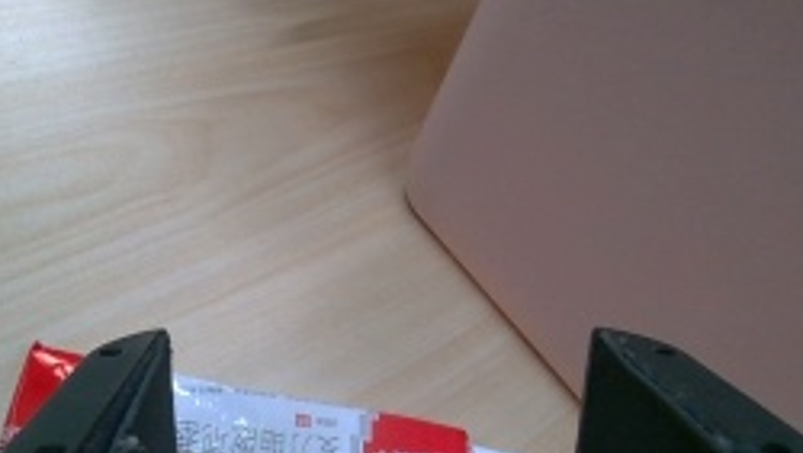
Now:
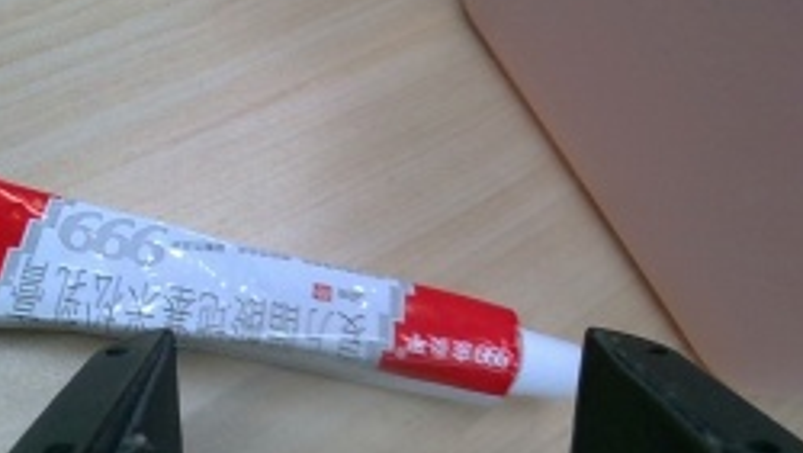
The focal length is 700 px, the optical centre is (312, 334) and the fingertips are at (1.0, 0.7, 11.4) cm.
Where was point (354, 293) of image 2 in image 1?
[329, 420]
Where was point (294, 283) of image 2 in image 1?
[280, 414]
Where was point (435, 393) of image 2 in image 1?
out of view
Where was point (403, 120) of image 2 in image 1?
[365, 290]
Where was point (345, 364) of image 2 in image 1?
out of view
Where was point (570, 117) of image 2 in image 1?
[500, 278]
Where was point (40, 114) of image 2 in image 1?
[77, 297]
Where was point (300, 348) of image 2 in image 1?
out of view
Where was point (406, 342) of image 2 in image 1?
out of view
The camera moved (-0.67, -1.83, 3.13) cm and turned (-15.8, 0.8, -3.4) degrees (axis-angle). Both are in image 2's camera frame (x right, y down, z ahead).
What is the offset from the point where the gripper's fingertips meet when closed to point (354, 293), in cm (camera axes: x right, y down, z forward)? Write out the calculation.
Same point in image 1: (329, 420)
Lens distortion: small
Without the rotation = (329, 420) rotated by (15.8, -0.8, 3.4) degrees = (320, 226)
Shift in y = 226 - 293 = -67 px
Pixels from centre = 226 - 334 = -108 px
Depth = (focal length · move down - pixels from centre · move ahead) / shift = (700 · (-1.83) - (-108) · 3.13) / (-67) = (-1281 - (-338.04)) / (-67) = -942.96 / (-67) = 14.1 cm
Right of the camera = (x - centre x) · depth / focal length = (354 - 312) · 14.1 / 700 = 0.8 cm
Down from the camera = (y - centre y) · depth / focal length = (293 - 334) · 14.1 / 700 = -0.8 cm
Offset = (right, down, depth) - fingertips = (0.8, -0.8, 14.1) - (1.0, 0.7, 11.4) = (-0.2, -1.5, 2.7) cm
Between the fingers? no
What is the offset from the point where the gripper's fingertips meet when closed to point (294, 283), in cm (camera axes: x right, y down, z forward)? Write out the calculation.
Same point in image 1: (280, 414)
Lens distortion: small
Without the rotation = (280, 414) rotated by (15.8, -0.8, 3.4) degrees = (271, 217)
Shift in y = 217 - 283 = -66 px
Pixels from centre = 217 - 334 = -117 px
Depth = (focal length · move down - pixels from centre · move ahead) / shift = (700 · (-1.83) - (-117) · 3.13) / (-66) = (-1281 - (-366.21)) / (-66) = -914.79 / (-66) = 13.9 cm
Right of the camera = (x - centre x) · depth / focal length = (294 - 312) · 13.9 / 700 = -0.4 cm
Down from the camera = (y - centre y) · depth / focal length = (283 - 334) · 13.9 / 700 = -1.0 cm
Offset = (right, down, depth) - fingertips = (-0.4, -1.0, 13.9) - (1.0, 0.7, 11.4) = (-1.4, -1.7, 2.5) cm
Between the fingers? no
